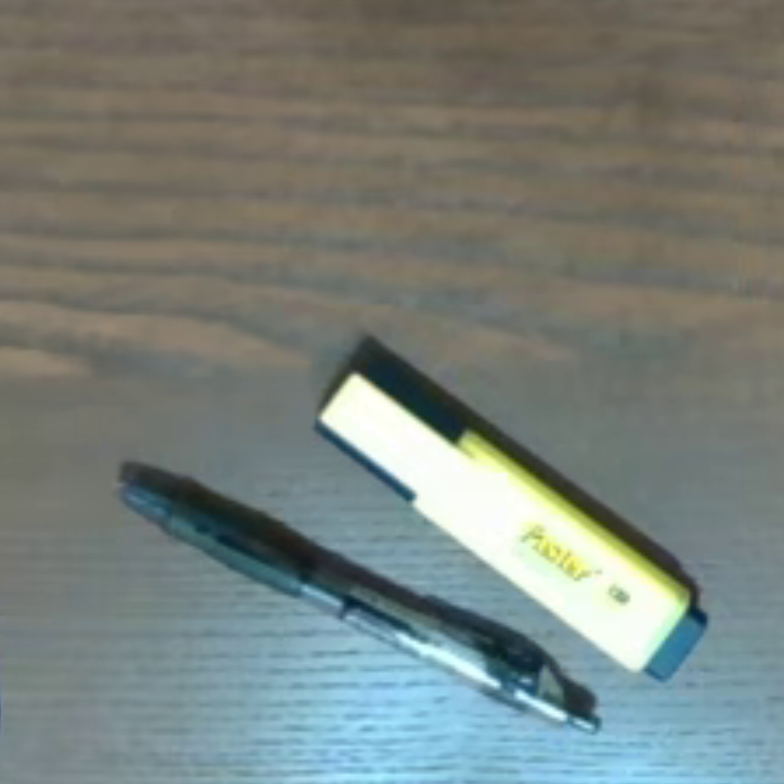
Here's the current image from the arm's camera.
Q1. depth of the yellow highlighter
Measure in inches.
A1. 11.7 inches

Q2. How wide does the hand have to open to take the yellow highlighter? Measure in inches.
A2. 1.0 inches

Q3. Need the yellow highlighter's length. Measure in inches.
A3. 4.6 inches

